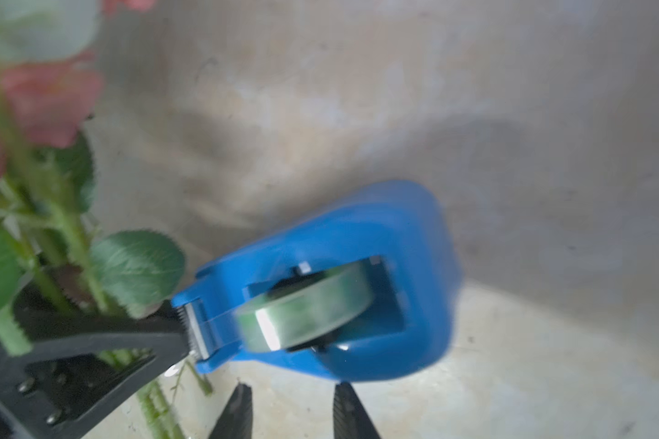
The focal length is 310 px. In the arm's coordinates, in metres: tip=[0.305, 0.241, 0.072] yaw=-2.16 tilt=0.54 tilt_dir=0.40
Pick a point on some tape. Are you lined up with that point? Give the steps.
Tape: pixel (307, 312)
Spot straight below the gripper: (312, 360)
Gap right in the image ≈ 0.003 m
Gap up in the image ≈ 0.021 m
Image right, in the arm's axes = (cos(yaw), sin(yaw)) = (cos(-2.16), sin(-2.16)) = (-0.556, -0.831)
Image up, in the arm's axes = (-sin(yaw), cos(yaw)) = (0.831, -0.556)
Move = gap right × image right + gap up × image up = 0.003 × (-0.556, -0.831) + 0.021 × (0.831, -0.556) = (0.016, -0.014) m
Goal = tip + move = (0.305, 0.241) + (0.016, -0.014) = (0.321, 0.227) m
Distance to move = √(0.016² + (-0.014)²) = 0.021 m
Lined up (within 0.02 m)? 0.021 ≥ 0.02, so no
